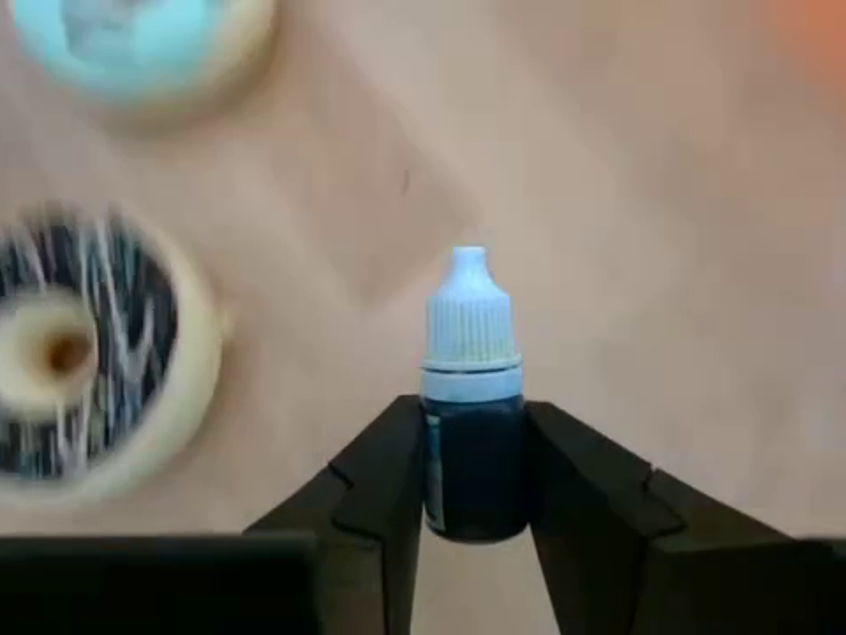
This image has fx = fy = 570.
Input: How much is the width of the small dark bottle at [474, 440]?
Output: 1.6 cm
Input: What does the small dark bottle at [474, 440] measure lengthwise?
Output: 4.9 cm
Input: What distance is the white cap at [467, 318] from the camera at?
Output: 9.1 cm
Input: Which lies at a shorter distance from the camera: the small dark bottle at [474, 440] or the chocolate doughnut at [41, 360]?
Output: the small dark bottle
